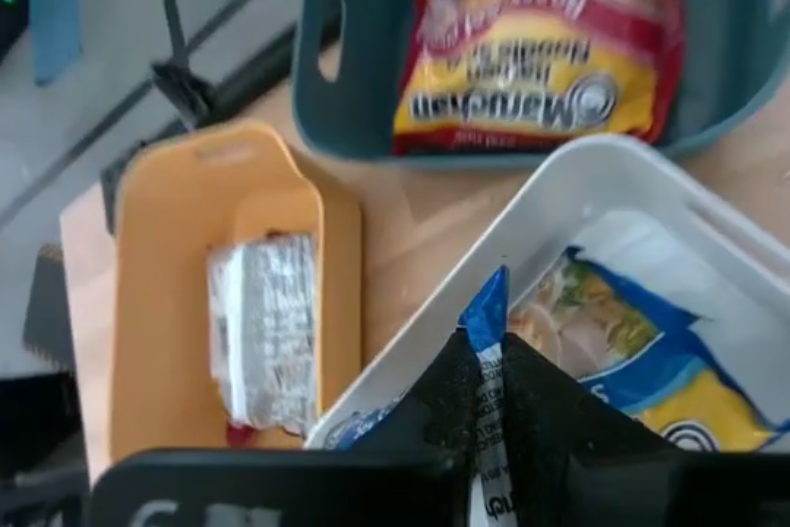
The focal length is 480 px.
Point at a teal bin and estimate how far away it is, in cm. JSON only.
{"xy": [331, 101], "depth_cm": 26.0}
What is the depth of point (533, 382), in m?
0.079
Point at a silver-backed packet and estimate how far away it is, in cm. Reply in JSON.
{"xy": [265, 330], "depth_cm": 30.6}
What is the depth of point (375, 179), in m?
0.307
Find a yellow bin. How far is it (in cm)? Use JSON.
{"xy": [170, 233], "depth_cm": 34.1}
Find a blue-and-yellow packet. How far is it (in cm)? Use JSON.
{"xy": [638, 365], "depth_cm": 20.2}
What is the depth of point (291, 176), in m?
0.321
